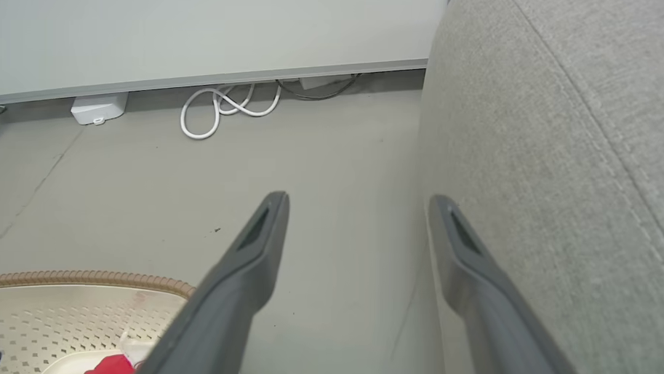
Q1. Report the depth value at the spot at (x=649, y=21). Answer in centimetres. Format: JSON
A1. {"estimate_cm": 14.7}

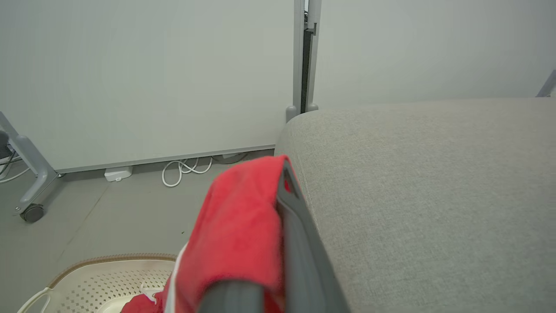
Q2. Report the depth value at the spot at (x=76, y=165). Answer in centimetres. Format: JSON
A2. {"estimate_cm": 78.2}

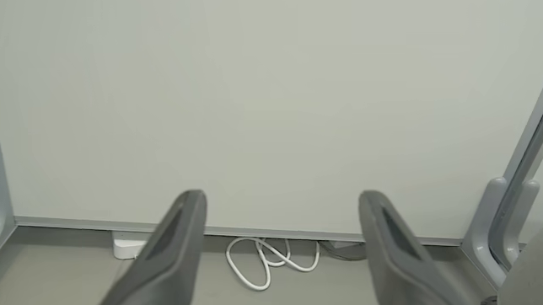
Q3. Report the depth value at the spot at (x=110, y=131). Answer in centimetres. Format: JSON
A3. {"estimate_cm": 70.6}

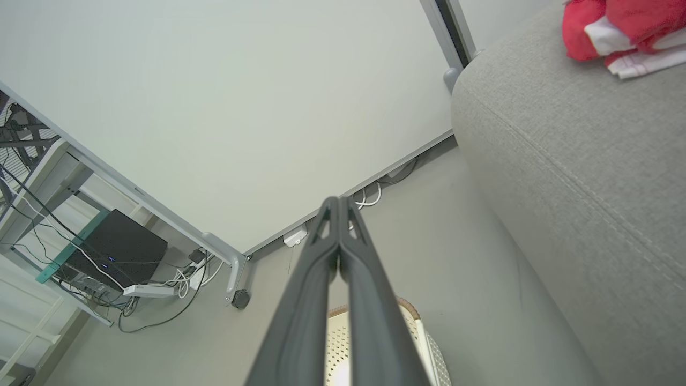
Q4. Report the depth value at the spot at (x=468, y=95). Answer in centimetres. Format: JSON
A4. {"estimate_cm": 38.0}

